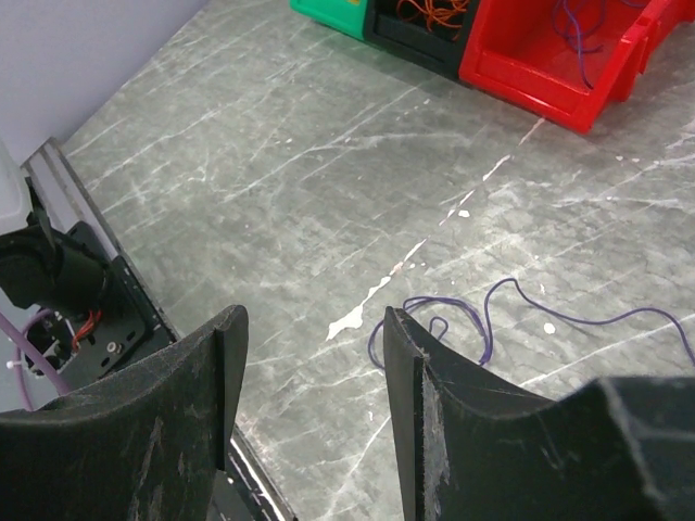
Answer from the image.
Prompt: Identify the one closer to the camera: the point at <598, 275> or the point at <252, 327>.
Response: The point at <598, 275>.

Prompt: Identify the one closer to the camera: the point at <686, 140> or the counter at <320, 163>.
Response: The point at <686, 140>.

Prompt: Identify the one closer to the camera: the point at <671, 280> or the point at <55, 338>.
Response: The point at <671, 280>.

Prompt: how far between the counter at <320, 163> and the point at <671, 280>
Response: 0.303 m.

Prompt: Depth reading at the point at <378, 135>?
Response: 0.452 m.

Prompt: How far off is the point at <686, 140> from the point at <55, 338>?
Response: 0.603 m.

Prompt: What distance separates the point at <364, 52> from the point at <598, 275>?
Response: 0.330 m.

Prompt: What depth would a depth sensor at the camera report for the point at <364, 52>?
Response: 0.504 m.

